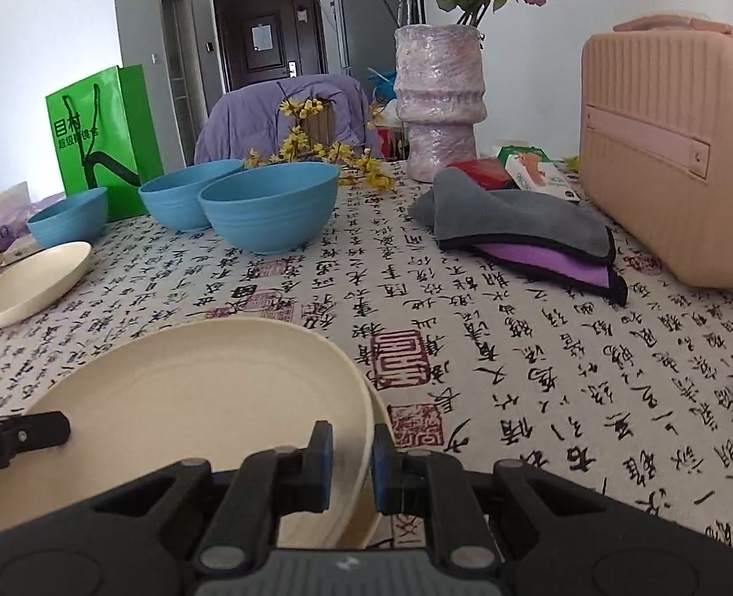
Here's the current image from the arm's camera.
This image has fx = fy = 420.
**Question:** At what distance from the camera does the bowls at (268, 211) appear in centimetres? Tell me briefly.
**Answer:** 36.4 centimetres, roughly.

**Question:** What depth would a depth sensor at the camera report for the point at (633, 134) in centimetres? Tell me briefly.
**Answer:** Estimated at 35.1 centimetres.

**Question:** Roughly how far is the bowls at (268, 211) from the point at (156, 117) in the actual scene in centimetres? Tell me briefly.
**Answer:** The distance is about 312.4 centimetres.

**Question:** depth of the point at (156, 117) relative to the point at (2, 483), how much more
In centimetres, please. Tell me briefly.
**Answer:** About 263.5 centimetres.

